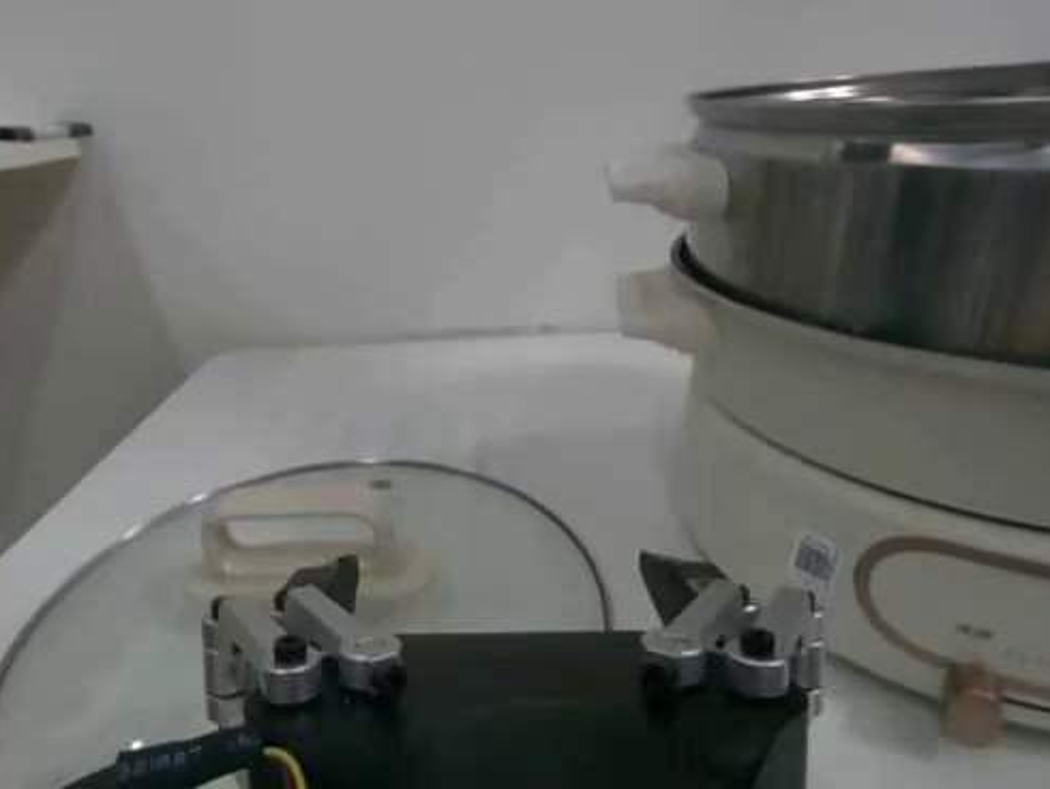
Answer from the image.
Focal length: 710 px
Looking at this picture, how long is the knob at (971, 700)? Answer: Maybe 2.8 centimeters.
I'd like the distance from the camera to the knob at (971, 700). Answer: Estimated at 23.7 centimeters.
